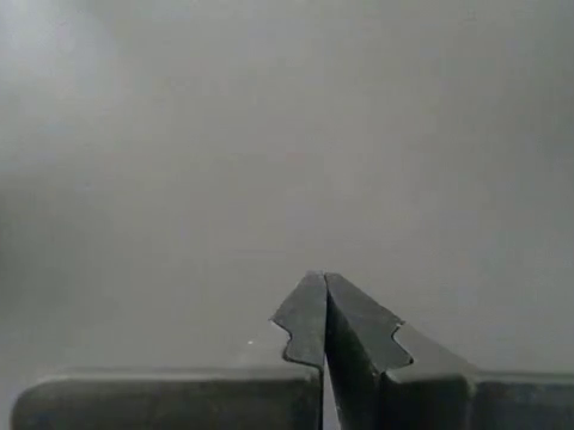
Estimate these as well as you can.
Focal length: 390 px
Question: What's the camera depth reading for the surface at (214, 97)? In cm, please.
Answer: 23.3

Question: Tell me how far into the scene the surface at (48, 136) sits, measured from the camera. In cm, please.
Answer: 26.0

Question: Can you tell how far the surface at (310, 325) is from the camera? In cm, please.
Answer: 7.1

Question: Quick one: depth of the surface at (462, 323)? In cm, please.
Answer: 15.8

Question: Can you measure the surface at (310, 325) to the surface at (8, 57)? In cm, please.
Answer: 35.2

